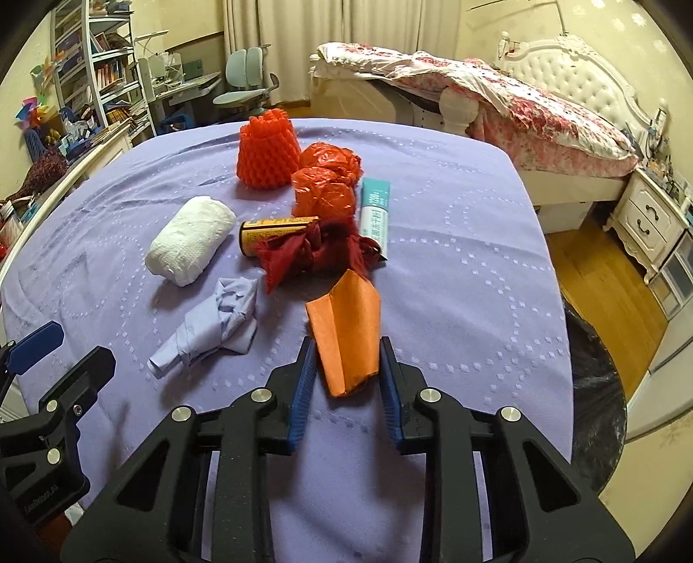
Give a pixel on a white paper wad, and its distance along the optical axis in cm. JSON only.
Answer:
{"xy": [190, 247], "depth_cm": 14.1}

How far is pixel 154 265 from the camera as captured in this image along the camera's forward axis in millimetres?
134

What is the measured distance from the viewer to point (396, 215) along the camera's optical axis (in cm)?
19.4

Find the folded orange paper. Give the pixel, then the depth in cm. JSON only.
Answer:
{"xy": [346, 328], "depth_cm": 11.5}

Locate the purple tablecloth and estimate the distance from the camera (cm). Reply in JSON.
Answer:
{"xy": [455, 259], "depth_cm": 16.4}

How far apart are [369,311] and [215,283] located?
103 mm

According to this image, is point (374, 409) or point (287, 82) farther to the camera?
point (287, 82)

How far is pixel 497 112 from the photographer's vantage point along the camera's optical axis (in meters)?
0.47

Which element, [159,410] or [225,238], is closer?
[159,410]

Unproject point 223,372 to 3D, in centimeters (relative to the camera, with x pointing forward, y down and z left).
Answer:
(11.9, 4.7, 6.3)

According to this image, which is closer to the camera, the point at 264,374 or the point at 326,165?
the point at 264,374

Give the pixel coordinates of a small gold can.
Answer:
(272, 229)

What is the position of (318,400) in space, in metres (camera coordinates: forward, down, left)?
(0.111, 0.054, 0.013)

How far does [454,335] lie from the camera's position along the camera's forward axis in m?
0.13

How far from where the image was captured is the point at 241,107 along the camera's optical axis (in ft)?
6.61

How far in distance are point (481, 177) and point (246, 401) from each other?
0.28 meters

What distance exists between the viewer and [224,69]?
1763mm

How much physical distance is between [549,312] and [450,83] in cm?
51.6

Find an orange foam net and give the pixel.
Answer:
(269, 151)

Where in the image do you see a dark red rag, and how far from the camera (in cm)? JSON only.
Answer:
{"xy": [312, 256], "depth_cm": 14.0}

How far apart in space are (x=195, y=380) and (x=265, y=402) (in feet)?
0.23

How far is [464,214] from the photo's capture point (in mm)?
195

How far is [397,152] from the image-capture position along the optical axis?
10.58 inches
